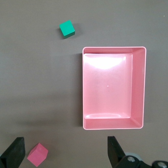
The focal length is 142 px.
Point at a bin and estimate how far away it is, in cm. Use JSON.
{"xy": [108, 88], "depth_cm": 64.4}
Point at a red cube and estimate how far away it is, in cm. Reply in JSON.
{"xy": [37, 154], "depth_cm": 60.8}
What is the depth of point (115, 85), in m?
0.64
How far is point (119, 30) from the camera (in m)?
0.62
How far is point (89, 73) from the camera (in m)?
0.64
